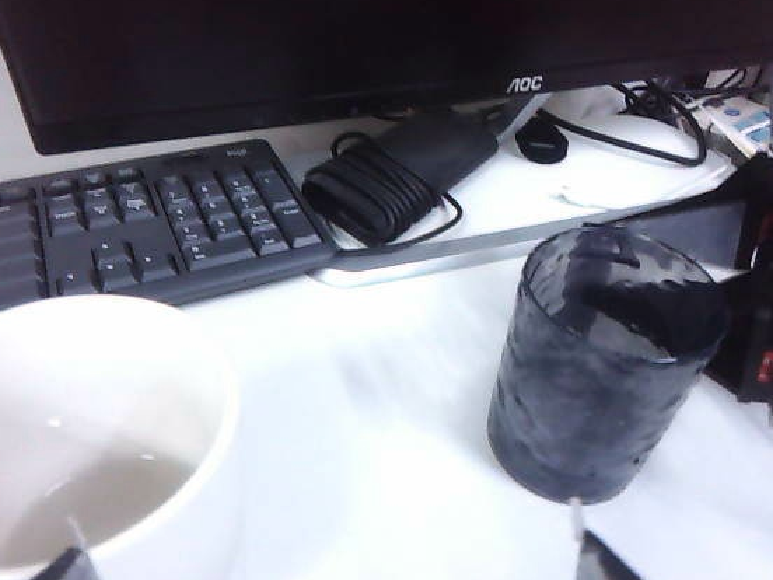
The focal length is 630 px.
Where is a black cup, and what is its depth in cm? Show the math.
Position in the image: (619, 318)
Opposite edges: (513, 477), (660, 243)
Span in the image = √((660 - 513)² + (477 - 243)²) = 276 px
Real span ≈ 11.7 cm
Depth = focal length × real span / span in the image = 630 × 11.7 / 276 = 26.7 cm
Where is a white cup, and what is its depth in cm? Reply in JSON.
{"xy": [87, 409], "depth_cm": 20.3}
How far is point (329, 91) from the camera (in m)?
0.338
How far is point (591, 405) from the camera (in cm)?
22.2
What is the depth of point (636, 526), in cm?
27.6
